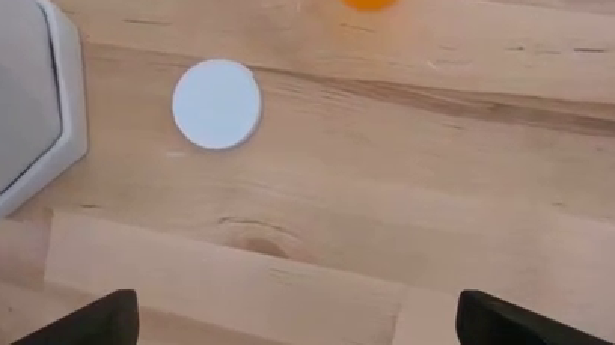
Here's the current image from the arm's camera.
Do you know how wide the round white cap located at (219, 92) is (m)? 0.05 m.
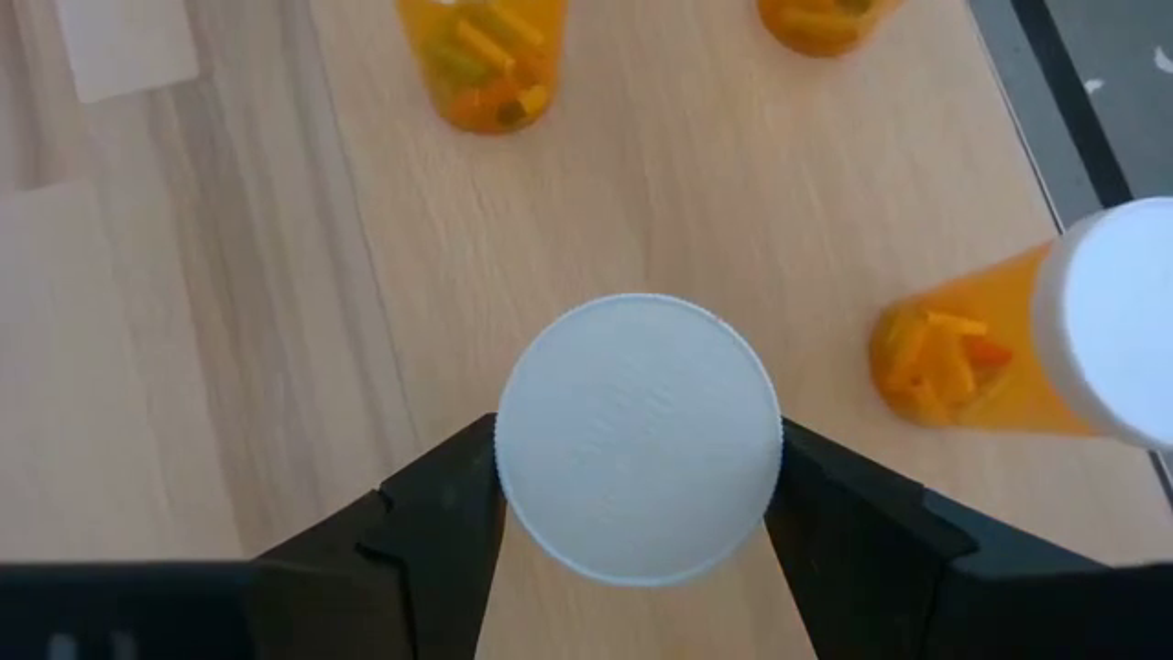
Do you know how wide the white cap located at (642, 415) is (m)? 0.05 m.
